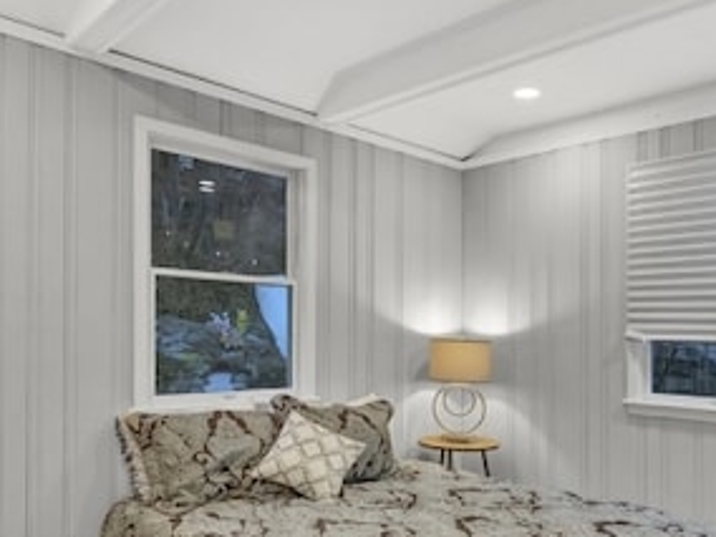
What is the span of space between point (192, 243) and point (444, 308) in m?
1.73

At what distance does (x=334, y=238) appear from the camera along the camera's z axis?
14.1 feet

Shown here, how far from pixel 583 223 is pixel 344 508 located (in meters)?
2.21

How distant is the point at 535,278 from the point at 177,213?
2.12 meters

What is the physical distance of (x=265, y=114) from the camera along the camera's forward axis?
409cm

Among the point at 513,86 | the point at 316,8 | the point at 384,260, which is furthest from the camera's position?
the point at 384,260

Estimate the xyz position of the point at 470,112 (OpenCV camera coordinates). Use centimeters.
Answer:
(69, -92, 426)

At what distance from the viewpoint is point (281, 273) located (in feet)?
13.8

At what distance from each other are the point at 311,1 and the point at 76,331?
5.86ft

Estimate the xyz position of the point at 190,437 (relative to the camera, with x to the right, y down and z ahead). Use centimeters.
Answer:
(-74, 78, 339)

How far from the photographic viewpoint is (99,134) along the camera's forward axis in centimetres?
359

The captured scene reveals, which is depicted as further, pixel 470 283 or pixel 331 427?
pixel 470 283

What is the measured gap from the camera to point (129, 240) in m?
3.62

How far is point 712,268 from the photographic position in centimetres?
350

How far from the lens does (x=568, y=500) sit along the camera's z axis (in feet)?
9.82

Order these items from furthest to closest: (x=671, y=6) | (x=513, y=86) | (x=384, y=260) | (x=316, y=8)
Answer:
(x=384, y=260)
(x=513, y=86)
(x=316, y=8)
(x=671, y=6)

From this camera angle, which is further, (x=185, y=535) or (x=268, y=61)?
(x=268, y=61)

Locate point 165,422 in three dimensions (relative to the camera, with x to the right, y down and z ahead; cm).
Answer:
(-86, 72, 343)

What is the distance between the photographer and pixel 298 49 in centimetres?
360

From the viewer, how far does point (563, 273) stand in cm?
426

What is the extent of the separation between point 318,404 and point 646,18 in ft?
8.04

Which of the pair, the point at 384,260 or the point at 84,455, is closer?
the point at 84,455

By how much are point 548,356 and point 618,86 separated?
1.65 metres
